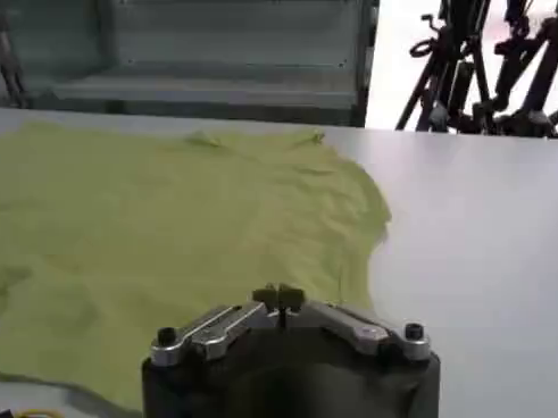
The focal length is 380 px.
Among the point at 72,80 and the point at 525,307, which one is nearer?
the point at 525,307

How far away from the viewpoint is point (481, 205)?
0.351 metres

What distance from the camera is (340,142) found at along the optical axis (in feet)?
1.634

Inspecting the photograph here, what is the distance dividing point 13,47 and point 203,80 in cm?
51.2

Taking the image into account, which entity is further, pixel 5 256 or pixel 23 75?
pixel 23 75

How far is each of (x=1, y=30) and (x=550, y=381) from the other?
128.6 cm

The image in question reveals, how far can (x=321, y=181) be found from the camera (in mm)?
389

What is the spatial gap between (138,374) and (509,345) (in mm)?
202

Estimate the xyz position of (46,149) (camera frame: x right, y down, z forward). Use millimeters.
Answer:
(-299, -76, 473)

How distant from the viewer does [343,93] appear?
1002 mm

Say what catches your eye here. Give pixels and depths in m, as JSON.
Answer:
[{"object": "T-shirt", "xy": [130, 228], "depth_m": 0.311}]

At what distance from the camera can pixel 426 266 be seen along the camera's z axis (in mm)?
271

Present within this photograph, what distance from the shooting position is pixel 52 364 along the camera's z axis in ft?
0.630

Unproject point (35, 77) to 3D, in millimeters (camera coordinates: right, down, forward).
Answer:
(-704, -379, 1068)

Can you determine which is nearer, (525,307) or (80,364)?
(80,364)

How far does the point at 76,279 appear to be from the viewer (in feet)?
0.825

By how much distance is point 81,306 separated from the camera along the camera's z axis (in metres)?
0.229

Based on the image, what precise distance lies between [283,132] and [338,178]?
17.2 cm
